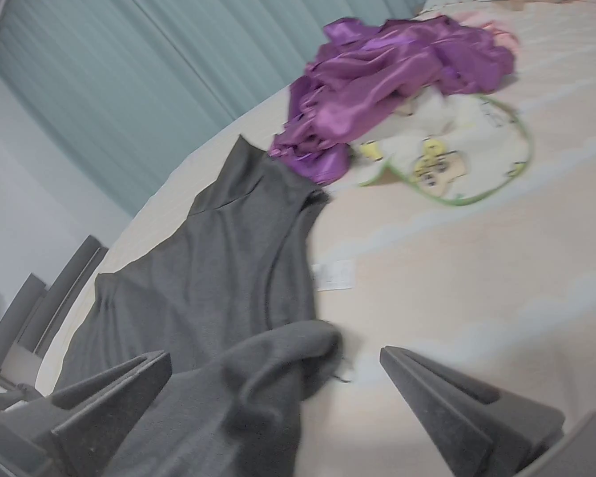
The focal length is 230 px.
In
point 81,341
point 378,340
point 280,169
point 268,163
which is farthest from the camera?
point 81,341

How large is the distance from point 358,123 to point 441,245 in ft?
0.316

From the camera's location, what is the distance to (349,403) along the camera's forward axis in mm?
92

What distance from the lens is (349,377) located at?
10.1 centimetres

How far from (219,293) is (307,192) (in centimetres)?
11.4

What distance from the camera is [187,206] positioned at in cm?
45.7

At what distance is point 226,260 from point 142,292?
0.171 meters

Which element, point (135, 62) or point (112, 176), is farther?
point (112, 176)

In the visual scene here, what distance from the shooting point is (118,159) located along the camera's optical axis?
1638 mm

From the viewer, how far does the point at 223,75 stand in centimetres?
123.4

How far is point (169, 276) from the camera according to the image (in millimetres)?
260

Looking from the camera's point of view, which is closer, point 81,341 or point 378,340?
point 378,340

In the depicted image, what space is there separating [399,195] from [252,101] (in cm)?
151.9

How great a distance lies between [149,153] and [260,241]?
2004 millimetres

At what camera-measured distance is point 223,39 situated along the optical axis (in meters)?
1.077

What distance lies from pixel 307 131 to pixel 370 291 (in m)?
0.141

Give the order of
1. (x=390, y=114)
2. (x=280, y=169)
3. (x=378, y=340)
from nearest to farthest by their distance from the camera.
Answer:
(x=378, y=340), (x=390, y=114), (x=280, y=169)

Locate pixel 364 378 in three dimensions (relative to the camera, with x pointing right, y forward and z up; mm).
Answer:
(33, 97, -65)

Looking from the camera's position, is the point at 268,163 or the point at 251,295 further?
the point at 268,163

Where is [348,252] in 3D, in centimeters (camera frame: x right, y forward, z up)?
(3.4, 15.4, -0.9)

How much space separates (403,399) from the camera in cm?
8.3

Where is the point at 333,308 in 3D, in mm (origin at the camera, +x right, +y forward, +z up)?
(21, 132, -41)

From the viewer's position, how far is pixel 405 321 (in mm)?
106
